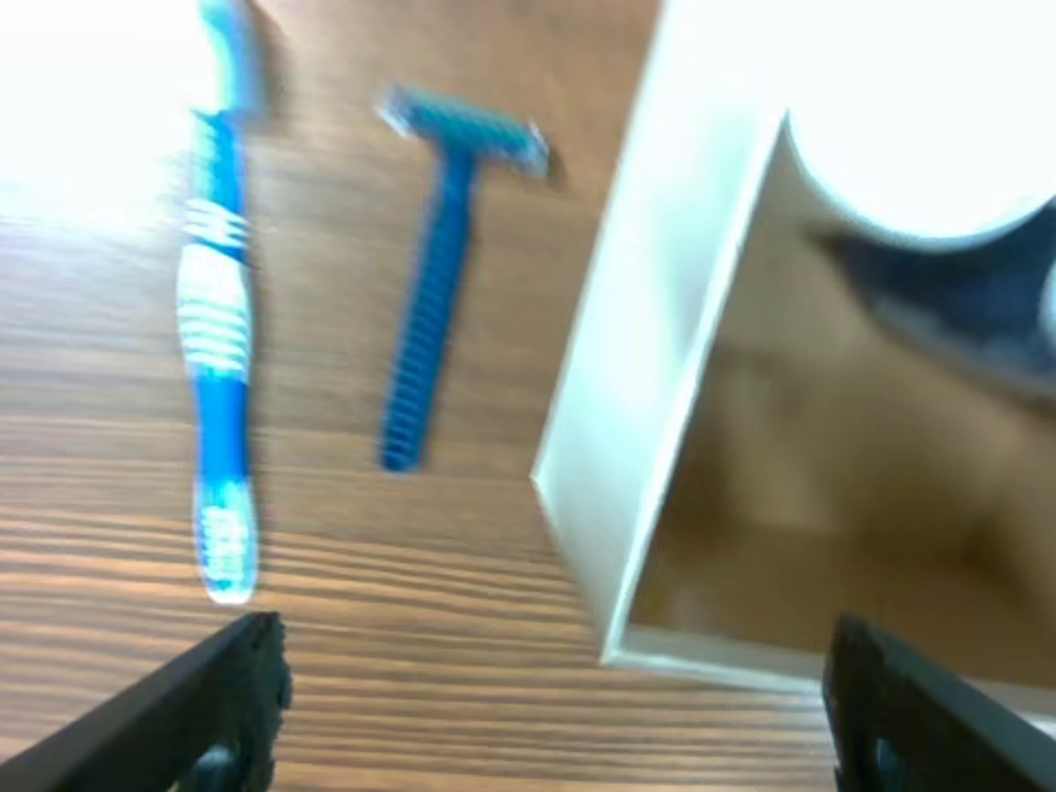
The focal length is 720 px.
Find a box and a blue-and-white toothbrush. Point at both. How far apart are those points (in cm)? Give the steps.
Box: at (790, 476), depth ≈ 26.5 cm
Blue-and-white toothbrush: at (214, 276), depth ≈ 21.2 cm
Offset in the image plane ≈ 20.0 cm
Depth offset = 26.5 - 21.2 = 5.3 cm
Total distance = sqrt(offset in the image plane^2 + depth offset^2) = sqrt(20.0^2 + 5.3^2) = 20.7 cm
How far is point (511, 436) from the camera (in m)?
0.245
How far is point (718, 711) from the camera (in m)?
0.289
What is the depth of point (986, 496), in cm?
28.2
